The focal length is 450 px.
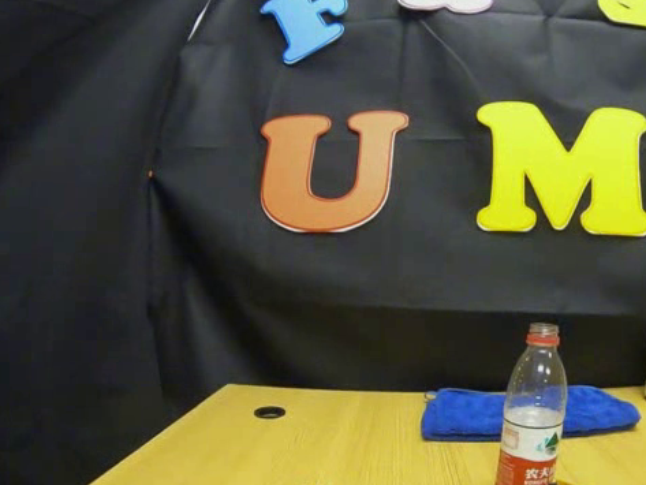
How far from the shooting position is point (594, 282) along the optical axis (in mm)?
661

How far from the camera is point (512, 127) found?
0.743 metres

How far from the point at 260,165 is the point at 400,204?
0.308 meters

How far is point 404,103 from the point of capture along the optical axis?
0.829 m

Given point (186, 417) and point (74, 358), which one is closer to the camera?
point (186, 417)

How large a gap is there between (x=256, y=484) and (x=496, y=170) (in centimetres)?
68.3

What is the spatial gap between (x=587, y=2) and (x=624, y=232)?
0.646 metres

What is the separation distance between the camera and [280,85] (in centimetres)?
93.1

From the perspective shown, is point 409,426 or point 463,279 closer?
point 409,426

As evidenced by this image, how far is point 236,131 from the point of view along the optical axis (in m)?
0.915

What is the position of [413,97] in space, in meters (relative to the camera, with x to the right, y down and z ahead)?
(0.161, -0.335, 0.827)

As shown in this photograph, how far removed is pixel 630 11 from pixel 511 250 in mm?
746

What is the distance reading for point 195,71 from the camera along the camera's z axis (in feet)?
3.188

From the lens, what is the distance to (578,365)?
663 mm

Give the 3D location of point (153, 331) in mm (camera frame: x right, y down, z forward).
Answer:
(-372, 193, 876)

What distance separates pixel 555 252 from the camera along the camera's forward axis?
2.264 feet

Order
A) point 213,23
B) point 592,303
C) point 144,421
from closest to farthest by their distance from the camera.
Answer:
point 592,303
point 144,421
point 213,23

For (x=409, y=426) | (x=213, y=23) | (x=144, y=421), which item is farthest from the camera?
(x=213, y=23)

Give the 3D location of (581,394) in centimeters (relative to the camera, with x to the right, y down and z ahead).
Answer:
(39.7, 26.4, 55.5)

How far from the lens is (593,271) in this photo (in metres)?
0.665

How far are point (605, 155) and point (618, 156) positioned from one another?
26mm

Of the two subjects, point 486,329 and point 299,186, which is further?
point 299,186

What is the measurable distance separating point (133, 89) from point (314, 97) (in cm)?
41.8
